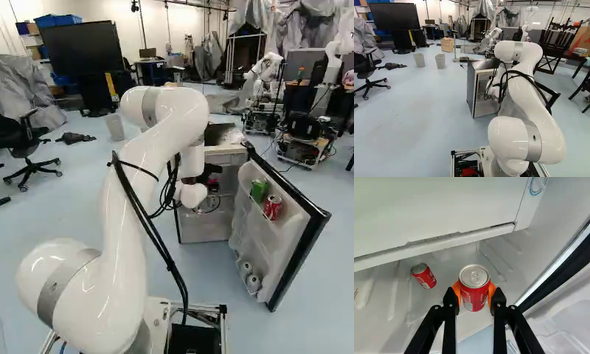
The depth of the spare red can near [424, 276] is 0.31m.
Given the point at [480, 260] and the point at [569, 222], the farther one from the lens is the point at [480, 260].
The distance from the camera to the point at [461, 289] is 0.13m.
Relative to the camera, the point at [479, 314] sits at a depth of 0.65m.
The distance between the camera and the point at [560, 198] comes out to 0.15m.
distance from the point at [560, 198] to the spare red can near [424, 276] is roughly 0.40m
